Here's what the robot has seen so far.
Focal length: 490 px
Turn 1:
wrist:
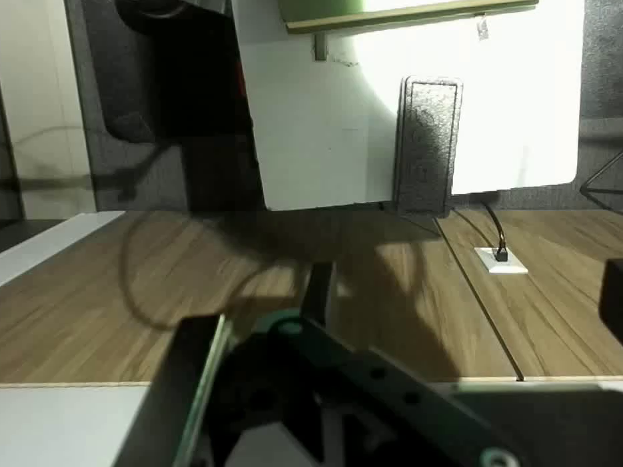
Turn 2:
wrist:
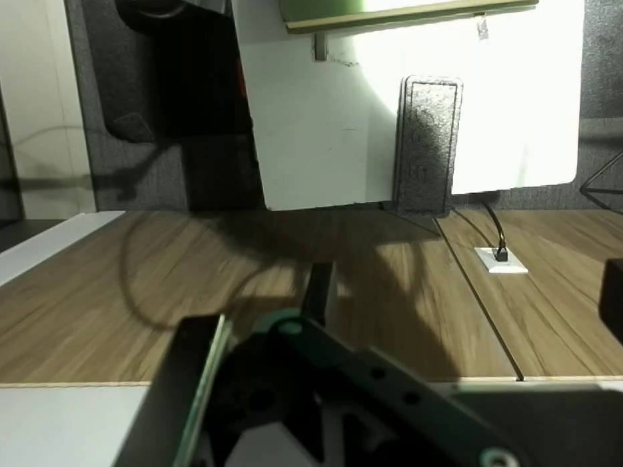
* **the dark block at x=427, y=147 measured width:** 2.2 inches
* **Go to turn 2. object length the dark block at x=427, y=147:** 4.9 inches
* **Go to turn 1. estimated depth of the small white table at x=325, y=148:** 17.9 inches
